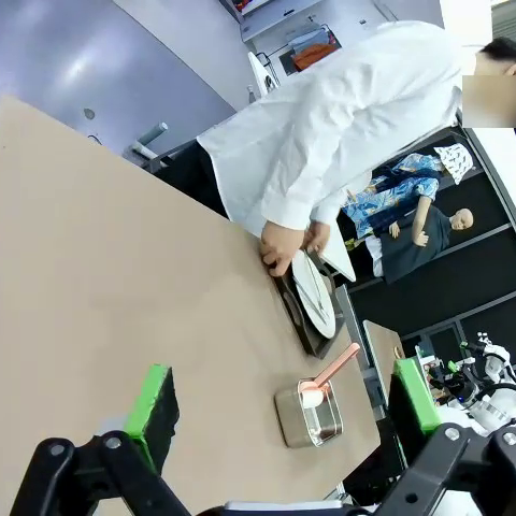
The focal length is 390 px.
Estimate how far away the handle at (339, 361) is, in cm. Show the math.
Real size ≈ 10.7 cm
Endpoints: (316, 384), (358, 344)
Apparent size = √((358 - 316)² + (384 - 344)²) = 58 px
Depth = focal length × real size / apparent size = 390 × 10.7 / 58 = 71.9 cm
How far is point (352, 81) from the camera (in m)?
0.718
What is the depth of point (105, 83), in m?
1.977
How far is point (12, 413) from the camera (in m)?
0.259
